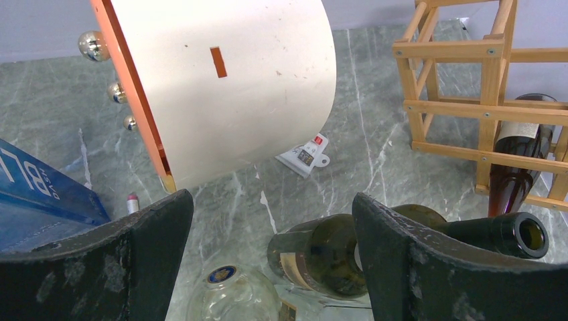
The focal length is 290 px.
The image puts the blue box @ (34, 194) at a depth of 20.4 cm.
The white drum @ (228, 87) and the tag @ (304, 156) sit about 26.5 cm from each other.
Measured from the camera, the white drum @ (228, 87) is 22.1 cm away.
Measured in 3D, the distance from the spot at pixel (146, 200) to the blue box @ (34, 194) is 19.3 cm.
